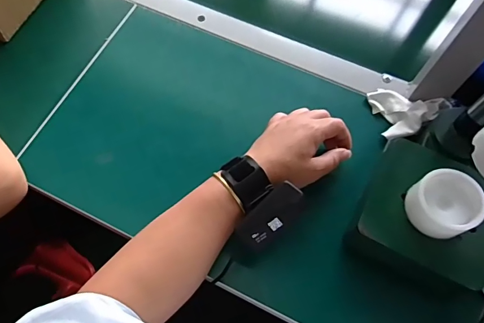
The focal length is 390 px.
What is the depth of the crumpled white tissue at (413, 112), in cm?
46.6
